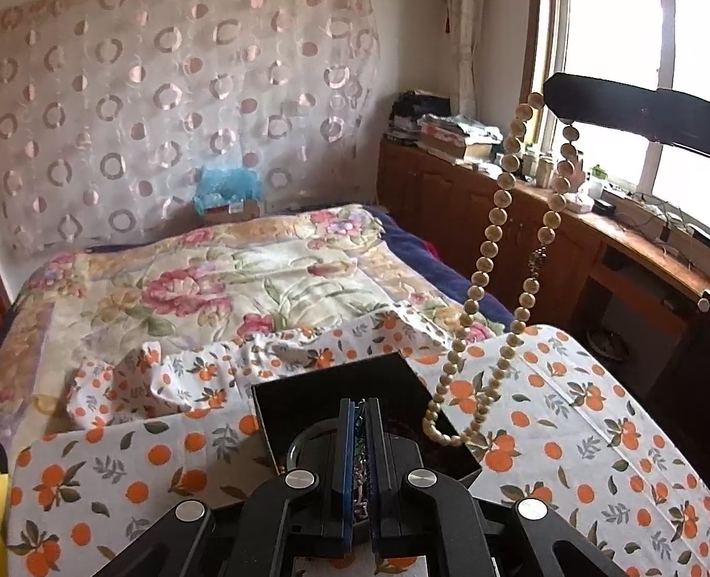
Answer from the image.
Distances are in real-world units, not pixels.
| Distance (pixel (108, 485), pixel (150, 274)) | 1.0 m. |
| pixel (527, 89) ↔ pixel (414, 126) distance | 0.7 m. |
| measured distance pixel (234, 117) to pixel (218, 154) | 0.2 m. |
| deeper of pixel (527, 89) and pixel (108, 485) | Pixel (527, 89). |
